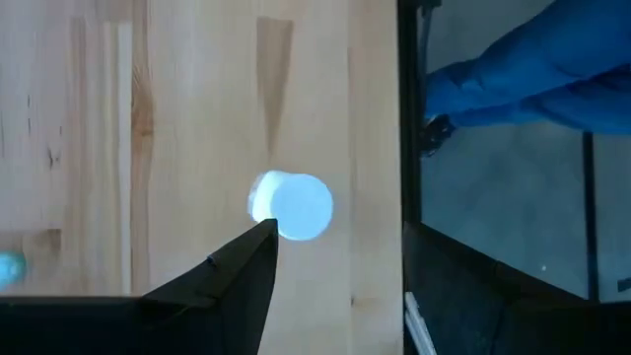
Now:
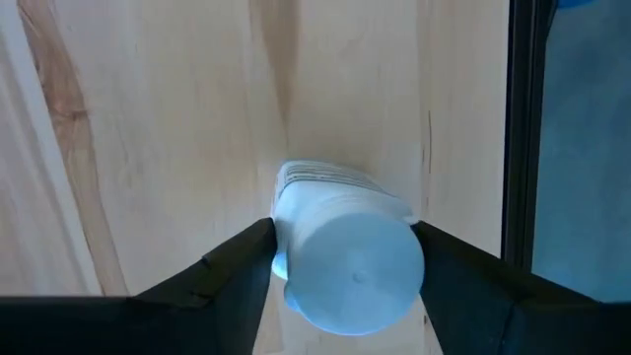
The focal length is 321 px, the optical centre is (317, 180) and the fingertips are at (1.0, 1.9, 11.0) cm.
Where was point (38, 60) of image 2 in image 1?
[134, 100]
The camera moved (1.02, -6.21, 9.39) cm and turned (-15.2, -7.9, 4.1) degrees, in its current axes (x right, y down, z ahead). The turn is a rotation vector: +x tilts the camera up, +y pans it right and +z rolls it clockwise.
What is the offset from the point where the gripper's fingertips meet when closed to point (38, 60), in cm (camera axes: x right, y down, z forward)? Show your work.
Same point in image 1: (134, 100)
Lens distortion: small
Without the rotation = (134, 100) rotated by (15.2, 7.9, -4.1) degrees = (166, 23)
Shift in x = 166 - 38 = 128 px
Pixels from centre = 166 - 317 = -151 px
Depth = (focal length × move right - pixels from centre × move ahead) / shift = (321 × 1.02 - (-151) × 9.39) / 128 = (327.42 - (-1417.89)) / 128 = 1745.31 / 128 = 13.6 cm
Right of the camera ≈ -12.0 cm
Down from the camera ≈ -5.2 cm
Offset = (right, down, depth) - fingertips = (-12.0, -5.2, 13.6) - (1.0, 1.9, 11.0) = (-13.0, -7.1, 2.6) cm
Between the fingers? no
